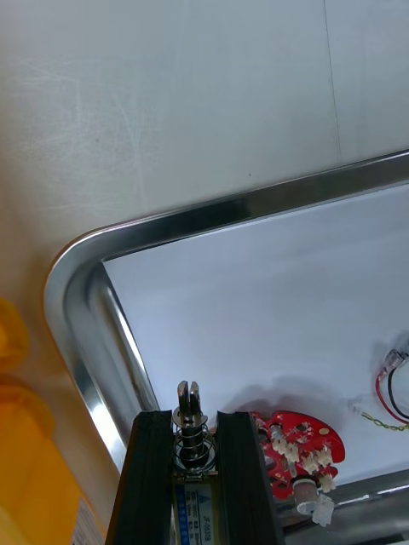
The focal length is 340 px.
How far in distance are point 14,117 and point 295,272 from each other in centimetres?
15.5

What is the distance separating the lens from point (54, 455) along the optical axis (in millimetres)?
209

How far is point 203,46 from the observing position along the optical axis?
0.468 feet

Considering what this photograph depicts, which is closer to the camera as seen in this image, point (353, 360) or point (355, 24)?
point (355, 24)

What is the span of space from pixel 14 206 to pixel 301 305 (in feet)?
0.518

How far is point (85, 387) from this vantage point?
0.541 feet

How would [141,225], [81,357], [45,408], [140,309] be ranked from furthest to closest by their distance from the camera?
[45,408] > [140,309] > [81,357] > [141,225]

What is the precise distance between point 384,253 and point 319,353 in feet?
0.227

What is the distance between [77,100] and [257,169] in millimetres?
88

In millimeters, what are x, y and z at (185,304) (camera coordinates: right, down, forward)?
(-6, 22, 183)

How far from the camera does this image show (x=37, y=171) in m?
0.157

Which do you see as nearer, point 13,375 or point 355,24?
point 355,24

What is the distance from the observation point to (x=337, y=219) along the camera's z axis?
17.1cm

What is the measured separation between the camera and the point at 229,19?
0.459 feet

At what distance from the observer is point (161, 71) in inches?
5.70

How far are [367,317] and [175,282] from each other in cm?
11.4

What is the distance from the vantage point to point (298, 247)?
0.576ft

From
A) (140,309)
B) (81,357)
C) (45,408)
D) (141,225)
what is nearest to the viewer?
(141,225)

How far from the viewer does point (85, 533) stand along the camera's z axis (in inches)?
8.74

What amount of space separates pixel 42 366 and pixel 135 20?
18.2 cm

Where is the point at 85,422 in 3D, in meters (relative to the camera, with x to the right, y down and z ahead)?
(-0.070, 0.100, 0.210)

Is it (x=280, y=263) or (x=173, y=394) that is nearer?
(x=280, y=263)

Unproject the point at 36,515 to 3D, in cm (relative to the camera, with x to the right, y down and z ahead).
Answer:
(-8.3, 13.1, 17.3)
